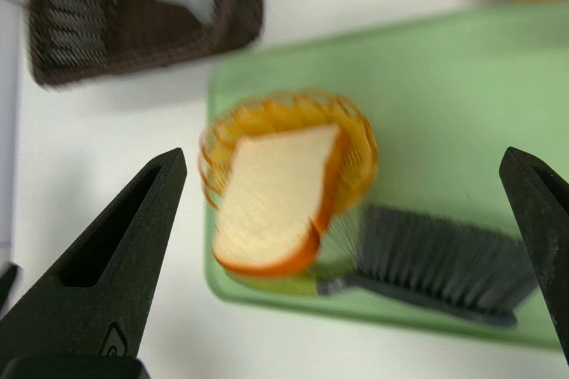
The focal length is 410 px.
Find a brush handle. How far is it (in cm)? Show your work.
Pixel: (504, 320)
Opposite edges: (340, 279), (516, 323)
Size in the image = √((516 - 340)² + (323 - 279)²) = 181 px
Physical size ≈ 13.4 cm
Depth = focal length × physical size / size in the image = 410 × 13.4 / 181 = 30.4 cm
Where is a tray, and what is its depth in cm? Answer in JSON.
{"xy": [471, 83], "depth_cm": 34.3}
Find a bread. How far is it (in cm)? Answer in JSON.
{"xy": [275, 207], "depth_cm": 33.4}
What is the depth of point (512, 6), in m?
0.328
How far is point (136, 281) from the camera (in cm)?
8.5
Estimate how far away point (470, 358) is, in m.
0.331
